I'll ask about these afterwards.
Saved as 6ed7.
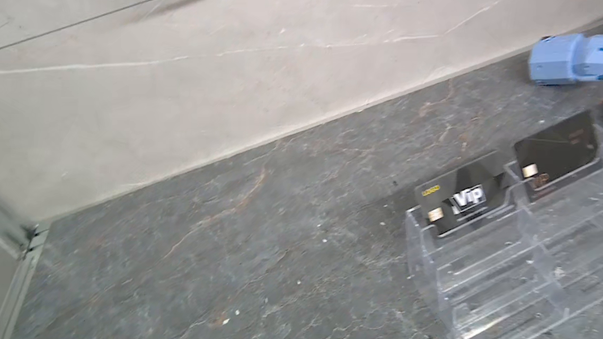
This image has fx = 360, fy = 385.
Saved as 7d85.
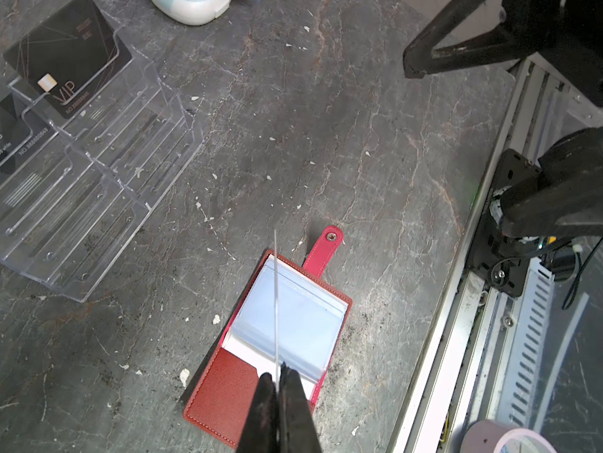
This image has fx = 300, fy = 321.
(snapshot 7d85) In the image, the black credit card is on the left.
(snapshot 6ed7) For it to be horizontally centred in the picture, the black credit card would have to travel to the left.
